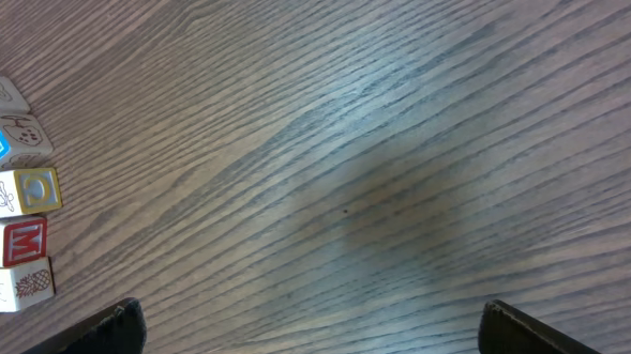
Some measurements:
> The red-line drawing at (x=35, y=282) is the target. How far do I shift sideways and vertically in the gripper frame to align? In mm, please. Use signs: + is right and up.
[-197, -91]
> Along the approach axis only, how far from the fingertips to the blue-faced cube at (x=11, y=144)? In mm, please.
139
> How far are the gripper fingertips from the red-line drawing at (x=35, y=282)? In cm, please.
25.0
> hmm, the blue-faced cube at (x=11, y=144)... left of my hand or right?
left
